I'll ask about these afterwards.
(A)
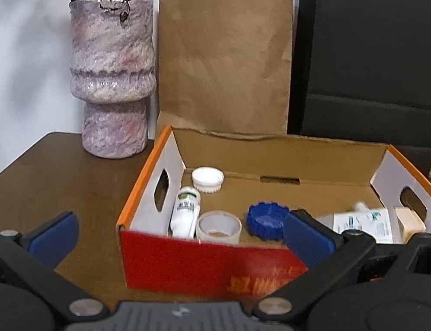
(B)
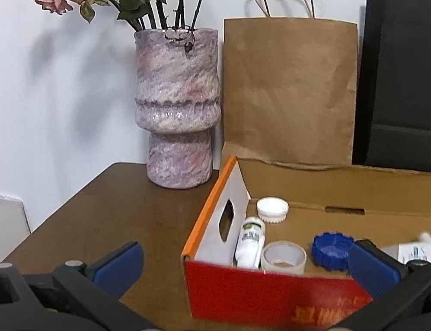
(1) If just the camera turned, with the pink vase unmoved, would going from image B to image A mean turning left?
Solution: No
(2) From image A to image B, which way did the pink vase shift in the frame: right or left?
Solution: Right
